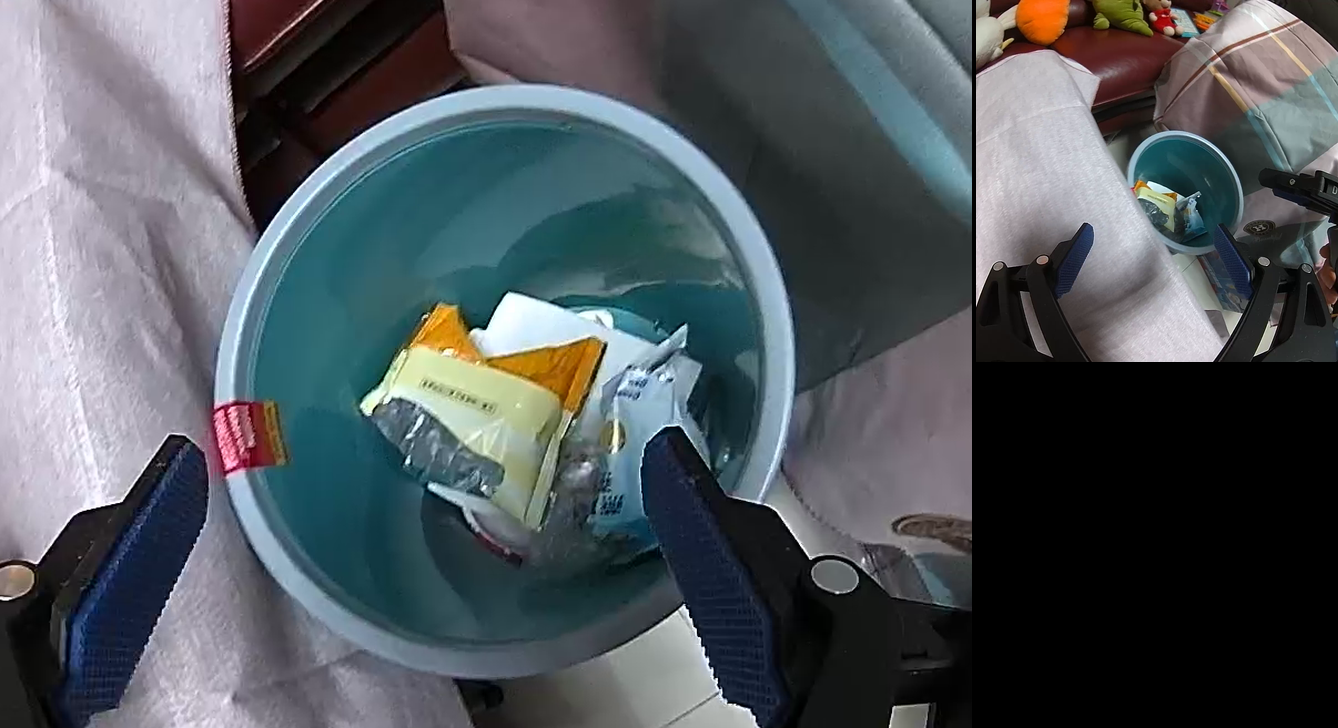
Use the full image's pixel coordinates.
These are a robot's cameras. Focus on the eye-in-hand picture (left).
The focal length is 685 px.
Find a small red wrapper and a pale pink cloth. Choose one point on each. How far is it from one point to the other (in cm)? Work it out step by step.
Small red wrapper: pixel (244, 434), depth ≈ 28.1 cm
Pale pink cloth: pixel (48, 216), depth ≈ 29.5 cm
Gap in the image plane ≈ 14.2 cm
Depth gap = 29.5 − 28.1 = 1.4 cm
Straight-line distance = √(gap in the image plane² + depth gap²) = √(14.2² + 1.4²) = 14.3 cm
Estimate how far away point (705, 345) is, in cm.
33.5
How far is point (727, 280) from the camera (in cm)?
25.3
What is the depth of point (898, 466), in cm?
18.7
